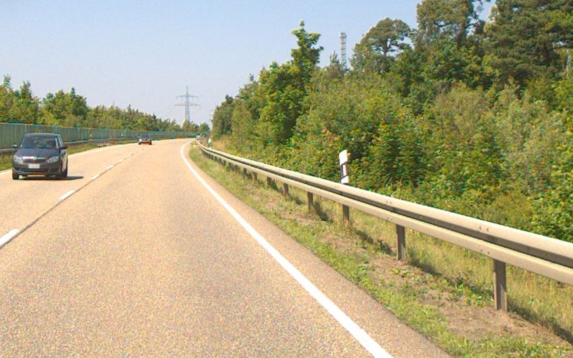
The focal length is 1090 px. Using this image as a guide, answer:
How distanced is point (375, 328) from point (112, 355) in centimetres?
236

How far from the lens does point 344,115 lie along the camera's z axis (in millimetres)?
37202

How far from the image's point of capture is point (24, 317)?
29.3 feet

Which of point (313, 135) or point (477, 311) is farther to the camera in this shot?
point (313, 135)

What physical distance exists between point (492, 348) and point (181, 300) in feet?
9.85

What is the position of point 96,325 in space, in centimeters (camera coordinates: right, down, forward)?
(-152, 112, 865)

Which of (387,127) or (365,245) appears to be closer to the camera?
(365,245)

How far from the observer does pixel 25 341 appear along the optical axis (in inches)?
313

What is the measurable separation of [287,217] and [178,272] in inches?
367

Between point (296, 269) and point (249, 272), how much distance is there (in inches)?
26.2

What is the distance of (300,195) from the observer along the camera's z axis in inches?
1028

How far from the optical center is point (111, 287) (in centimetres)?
1082

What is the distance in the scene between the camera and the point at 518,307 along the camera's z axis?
1061 cm

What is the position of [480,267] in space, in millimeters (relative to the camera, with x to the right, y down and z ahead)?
(2608, 1143, 15177)

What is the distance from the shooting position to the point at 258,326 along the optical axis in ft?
29.4

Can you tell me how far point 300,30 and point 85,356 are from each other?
46.4 m

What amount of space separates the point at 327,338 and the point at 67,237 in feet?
26.6

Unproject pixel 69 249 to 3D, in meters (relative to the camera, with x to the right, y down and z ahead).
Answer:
(-2.86, 0.90, 14.21)

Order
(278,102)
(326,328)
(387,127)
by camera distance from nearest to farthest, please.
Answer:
(326,328) → (387,127) → (278,102)

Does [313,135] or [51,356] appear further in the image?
[313,135]

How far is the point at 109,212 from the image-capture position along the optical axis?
69.5 ft

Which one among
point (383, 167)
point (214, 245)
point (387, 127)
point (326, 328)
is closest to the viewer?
point (326, 328)

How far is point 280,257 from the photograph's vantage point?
14.0 m
